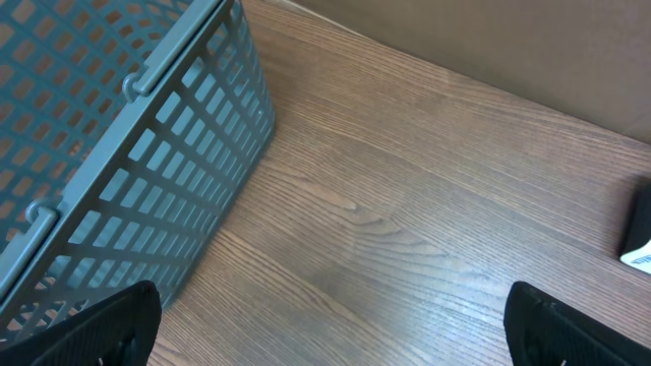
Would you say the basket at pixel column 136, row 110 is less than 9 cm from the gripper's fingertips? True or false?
False.
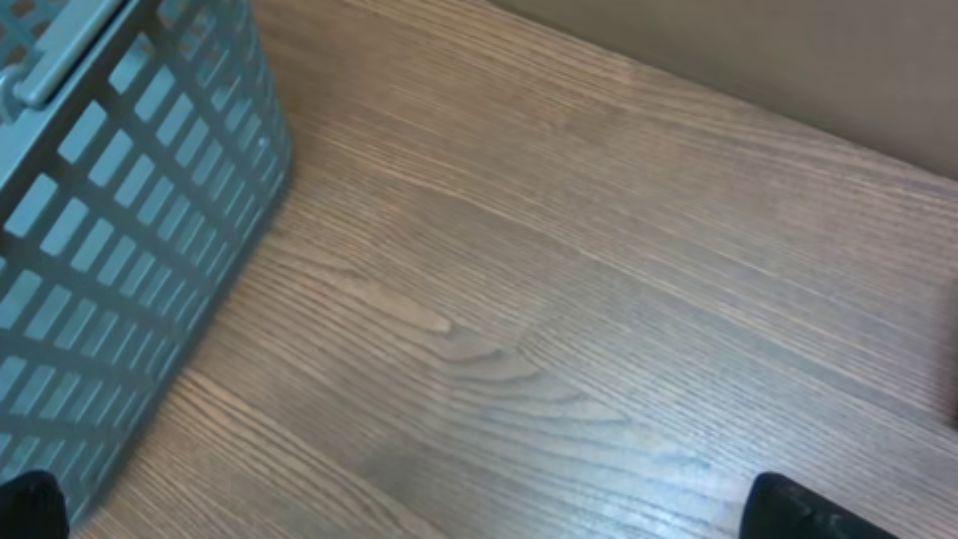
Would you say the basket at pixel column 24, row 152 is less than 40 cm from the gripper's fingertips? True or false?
True.
